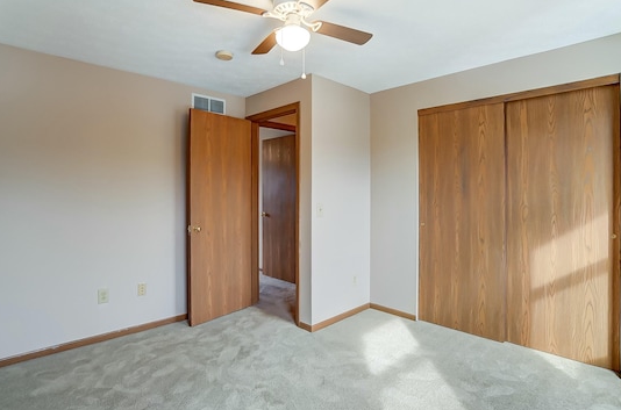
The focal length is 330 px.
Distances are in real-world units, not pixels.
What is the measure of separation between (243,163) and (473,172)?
7.51ft

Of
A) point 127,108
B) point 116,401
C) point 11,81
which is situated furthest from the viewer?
point 127,108

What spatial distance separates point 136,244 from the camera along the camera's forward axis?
304cm

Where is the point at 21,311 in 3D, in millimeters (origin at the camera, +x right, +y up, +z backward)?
(-2182, -808, -2464)

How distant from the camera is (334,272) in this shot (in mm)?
3279

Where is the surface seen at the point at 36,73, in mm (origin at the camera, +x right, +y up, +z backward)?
(-2107, 1007, -2523)

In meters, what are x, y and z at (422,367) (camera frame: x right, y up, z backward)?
(0.81, -1.18, -2.40)

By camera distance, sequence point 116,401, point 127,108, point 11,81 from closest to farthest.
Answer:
point 116,401 < point 11,81 < point 127,108

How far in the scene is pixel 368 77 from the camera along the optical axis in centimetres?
315

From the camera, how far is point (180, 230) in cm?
333

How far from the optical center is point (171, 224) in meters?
3.27

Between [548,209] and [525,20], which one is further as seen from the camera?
[548,209]

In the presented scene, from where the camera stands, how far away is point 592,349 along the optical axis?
246cm

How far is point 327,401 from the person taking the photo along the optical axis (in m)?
1.99

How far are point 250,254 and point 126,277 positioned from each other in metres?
1.25

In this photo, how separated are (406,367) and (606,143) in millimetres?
2169

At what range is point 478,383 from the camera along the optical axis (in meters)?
2.20

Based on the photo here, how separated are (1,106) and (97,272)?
1.43 meters

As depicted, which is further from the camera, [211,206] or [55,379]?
[211,206]

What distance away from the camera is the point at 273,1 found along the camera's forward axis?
73.3 inches

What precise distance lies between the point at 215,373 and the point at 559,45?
3452mm

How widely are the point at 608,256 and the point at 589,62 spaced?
1407 mm

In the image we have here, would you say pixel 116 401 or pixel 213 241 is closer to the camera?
pixel 116 401
